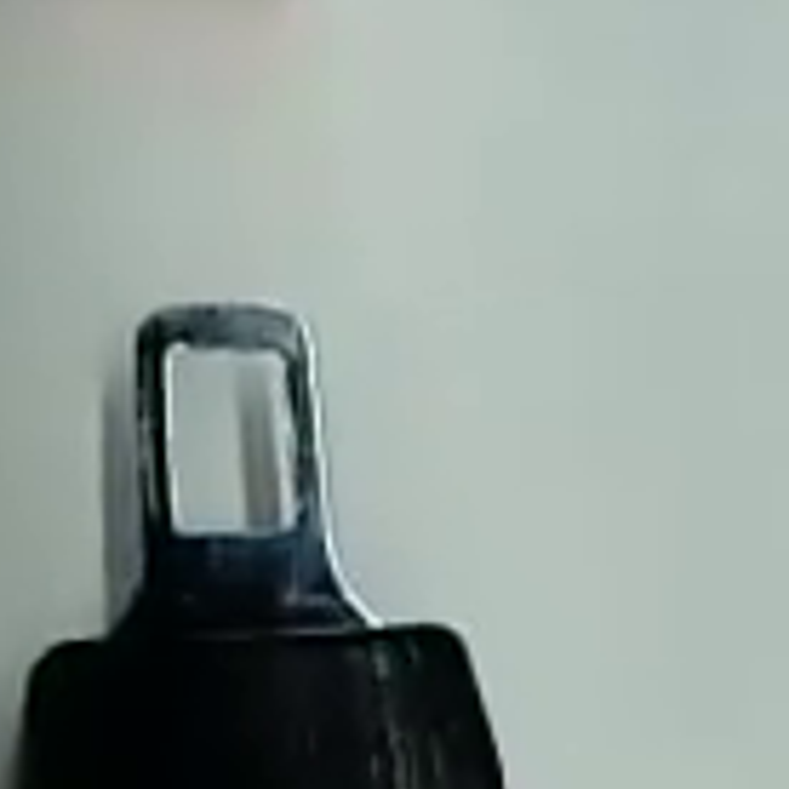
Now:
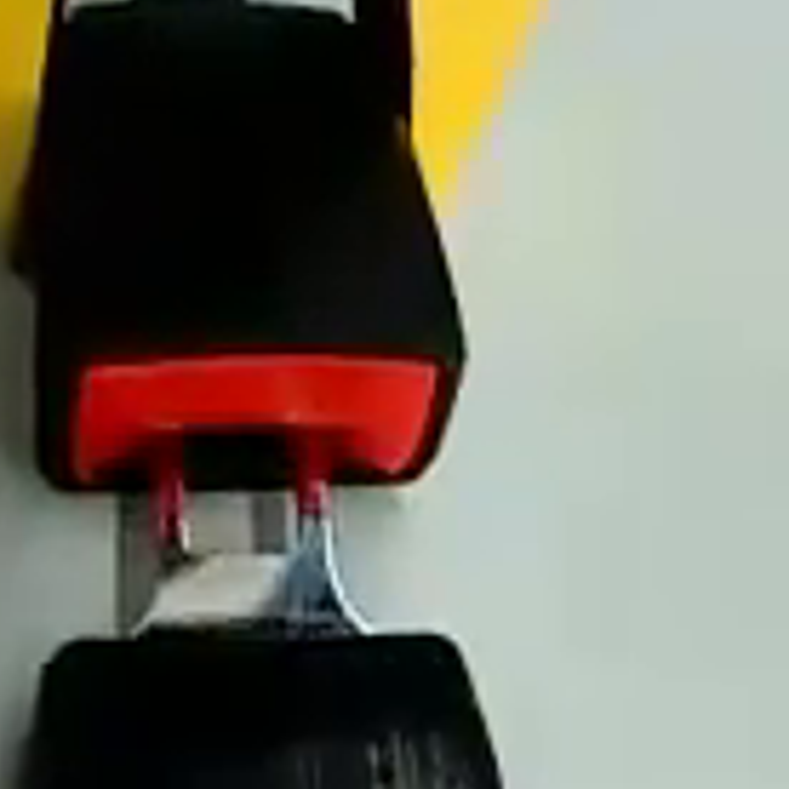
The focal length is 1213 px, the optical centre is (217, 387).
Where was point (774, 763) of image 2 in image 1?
[633, 192]
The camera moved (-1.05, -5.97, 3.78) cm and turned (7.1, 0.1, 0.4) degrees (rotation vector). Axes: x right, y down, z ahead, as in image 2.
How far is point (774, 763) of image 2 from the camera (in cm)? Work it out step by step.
Same point in image 1: (633, 192)
Lens distortion: too large to triangulate
Estimated depth ≈ 14.7 cm
